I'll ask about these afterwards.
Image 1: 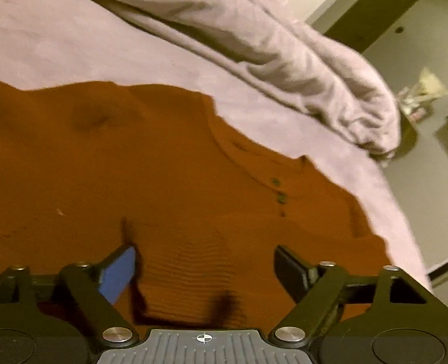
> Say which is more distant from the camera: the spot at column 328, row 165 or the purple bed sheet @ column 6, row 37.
The spot at column 328, row 165
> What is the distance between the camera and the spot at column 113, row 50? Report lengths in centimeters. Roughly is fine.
About 29 cm
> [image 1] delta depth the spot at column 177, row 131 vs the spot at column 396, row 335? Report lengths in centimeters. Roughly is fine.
About 21 cm
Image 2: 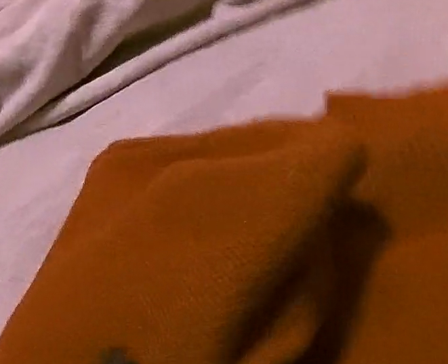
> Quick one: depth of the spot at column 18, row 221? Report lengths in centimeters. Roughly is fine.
About 38 cm
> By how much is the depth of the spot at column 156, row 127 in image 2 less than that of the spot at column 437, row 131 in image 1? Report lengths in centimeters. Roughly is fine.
145 cm
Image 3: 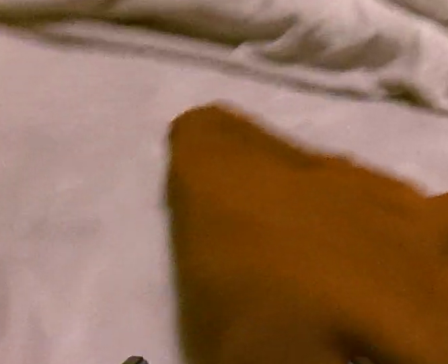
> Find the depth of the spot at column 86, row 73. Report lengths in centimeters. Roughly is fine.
About 43 cm
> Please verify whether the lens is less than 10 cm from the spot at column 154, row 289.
No
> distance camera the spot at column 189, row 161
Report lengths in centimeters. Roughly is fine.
About 33 cm
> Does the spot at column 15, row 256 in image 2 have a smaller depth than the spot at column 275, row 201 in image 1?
No
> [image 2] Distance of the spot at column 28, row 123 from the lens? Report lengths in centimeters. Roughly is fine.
About 51 cm
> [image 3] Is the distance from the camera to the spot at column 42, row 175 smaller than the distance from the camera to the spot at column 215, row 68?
Yes
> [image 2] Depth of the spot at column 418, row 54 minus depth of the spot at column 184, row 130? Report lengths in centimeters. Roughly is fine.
About -7 cm
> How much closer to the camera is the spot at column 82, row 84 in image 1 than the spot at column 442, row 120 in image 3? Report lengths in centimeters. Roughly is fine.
39 cm
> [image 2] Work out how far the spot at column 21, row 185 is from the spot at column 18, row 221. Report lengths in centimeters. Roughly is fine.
About 6 cm
